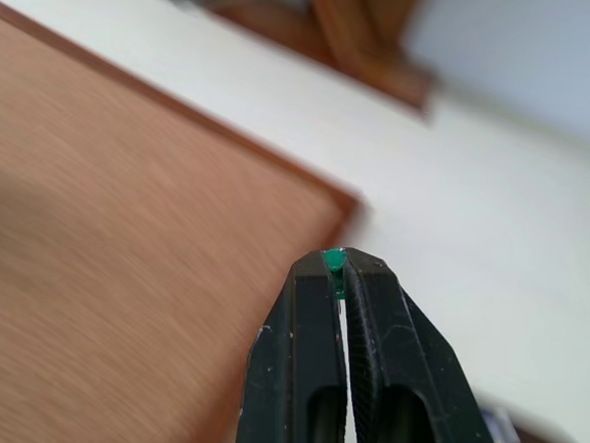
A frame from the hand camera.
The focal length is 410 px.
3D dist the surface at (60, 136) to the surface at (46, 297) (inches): 4.6
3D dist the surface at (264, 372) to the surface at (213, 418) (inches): 4.1
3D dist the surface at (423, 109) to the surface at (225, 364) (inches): 15.3
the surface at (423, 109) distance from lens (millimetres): 459
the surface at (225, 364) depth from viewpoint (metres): 0.167
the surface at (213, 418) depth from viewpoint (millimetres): 149
